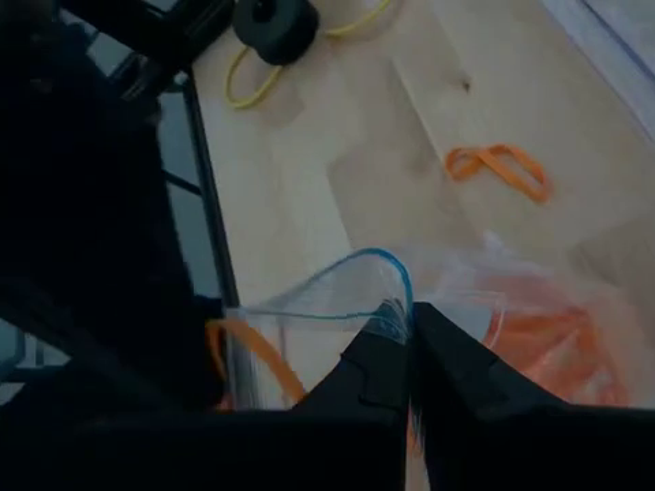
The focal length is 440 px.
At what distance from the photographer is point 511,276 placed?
0.255 m

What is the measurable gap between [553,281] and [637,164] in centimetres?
7.7

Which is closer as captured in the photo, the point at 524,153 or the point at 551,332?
the point at 551,332

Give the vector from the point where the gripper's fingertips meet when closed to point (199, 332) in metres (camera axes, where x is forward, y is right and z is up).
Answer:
(0.011, -0.052, -0.004)

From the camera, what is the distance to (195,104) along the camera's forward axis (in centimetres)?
48.7

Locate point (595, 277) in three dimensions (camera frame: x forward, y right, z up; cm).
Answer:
(22.7, 14.5, -1.7)

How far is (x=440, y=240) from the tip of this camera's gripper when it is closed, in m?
0.187

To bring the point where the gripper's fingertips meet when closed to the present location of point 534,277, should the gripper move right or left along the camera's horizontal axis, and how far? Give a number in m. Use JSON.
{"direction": "right", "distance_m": 0.101}

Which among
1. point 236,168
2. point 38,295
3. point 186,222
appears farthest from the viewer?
point 186,222

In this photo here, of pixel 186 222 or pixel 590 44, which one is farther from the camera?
pixel 186 222

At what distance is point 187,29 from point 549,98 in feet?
1.313

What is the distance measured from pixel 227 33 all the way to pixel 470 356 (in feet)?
1.615

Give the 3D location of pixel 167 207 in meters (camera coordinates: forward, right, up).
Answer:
(0.116, -0.041, 0.010)

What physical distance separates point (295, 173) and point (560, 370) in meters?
0.248

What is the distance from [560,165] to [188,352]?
23.0cm

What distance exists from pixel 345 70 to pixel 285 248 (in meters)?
0.156

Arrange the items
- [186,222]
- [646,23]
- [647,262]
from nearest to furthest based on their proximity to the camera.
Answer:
1. [647,262]
2. [646,23]
3. [186,222]

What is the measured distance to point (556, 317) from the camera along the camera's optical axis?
23.6 cm

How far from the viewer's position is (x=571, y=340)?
0.229 m

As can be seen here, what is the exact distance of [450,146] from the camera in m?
0.294

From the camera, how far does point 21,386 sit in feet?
2.135

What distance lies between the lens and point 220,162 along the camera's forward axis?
440 mm

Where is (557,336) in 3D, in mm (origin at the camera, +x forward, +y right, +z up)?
(233, 127, -50)

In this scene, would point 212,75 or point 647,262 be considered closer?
point 647,262

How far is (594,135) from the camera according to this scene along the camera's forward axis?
0.788 feet

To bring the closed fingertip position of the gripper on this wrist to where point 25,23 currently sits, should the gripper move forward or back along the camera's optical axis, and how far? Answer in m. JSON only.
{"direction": "back", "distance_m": 0.020}

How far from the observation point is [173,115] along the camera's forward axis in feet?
1.668
